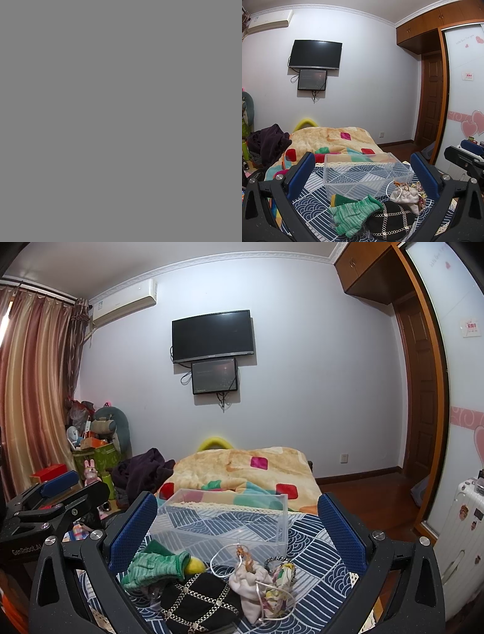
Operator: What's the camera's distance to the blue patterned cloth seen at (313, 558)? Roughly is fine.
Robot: 11 inches
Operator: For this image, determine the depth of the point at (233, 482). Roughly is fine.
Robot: 29 inches
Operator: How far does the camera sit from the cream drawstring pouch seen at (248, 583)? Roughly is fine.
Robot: 7 inches
